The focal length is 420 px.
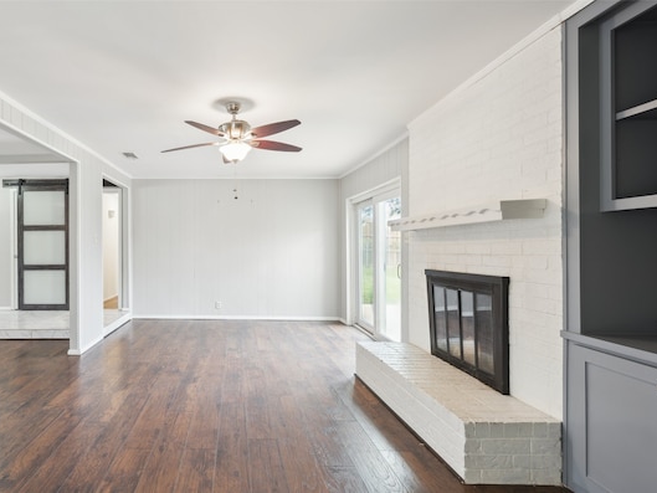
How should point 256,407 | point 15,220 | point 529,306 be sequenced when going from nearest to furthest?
point 529,306 → point 256,407 → point 15,220

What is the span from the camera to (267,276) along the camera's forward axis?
7226 millimetres

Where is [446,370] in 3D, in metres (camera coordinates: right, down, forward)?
(0.89, 0.94, 3.21)

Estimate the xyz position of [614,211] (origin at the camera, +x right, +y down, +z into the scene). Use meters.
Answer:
(1.45, -0.18, 2.19)

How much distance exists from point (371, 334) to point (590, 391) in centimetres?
404

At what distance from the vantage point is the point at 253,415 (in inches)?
125

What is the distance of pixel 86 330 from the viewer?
505cm

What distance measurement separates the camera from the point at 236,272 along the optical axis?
23.6 ft

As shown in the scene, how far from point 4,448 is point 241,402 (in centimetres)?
160

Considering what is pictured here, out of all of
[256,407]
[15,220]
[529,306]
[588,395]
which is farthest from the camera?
[15,220]

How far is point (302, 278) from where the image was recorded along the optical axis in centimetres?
729

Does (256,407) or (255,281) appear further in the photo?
(255,281)

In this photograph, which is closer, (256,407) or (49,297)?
(256,407)

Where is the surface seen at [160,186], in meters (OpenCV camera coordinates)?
(-2.94, -1.04, 7.12)

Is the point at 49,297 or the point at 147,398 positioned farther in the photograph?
the point at 49,297

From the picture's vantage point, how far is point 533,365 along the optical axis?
253 centimetres

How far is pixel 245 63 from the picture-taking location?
2.75 metres

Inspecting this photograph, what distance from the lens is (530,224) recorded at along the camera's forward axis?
2539 millimetres

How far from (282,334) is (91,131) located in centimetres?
362

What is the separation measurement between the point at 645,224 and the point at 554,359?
84 cm

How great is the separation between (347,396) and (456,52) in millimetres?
2773

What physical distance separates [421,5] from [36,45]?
2.26 meters

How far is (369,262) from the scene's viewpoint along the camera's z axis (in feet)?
21.1
